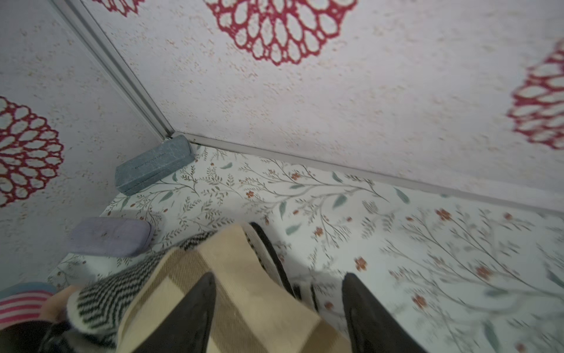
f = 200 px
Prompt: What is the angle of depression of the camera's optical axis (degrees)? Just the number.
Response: 53

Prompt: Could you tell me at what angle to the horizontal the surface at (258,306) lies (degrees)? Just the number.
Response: 16

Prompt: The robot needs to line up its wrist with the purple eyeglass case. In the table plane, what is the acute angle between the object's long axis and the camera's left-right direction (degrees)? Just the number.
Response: 4

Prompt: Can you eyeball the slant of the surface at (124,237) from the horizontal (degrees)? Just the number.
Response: 11

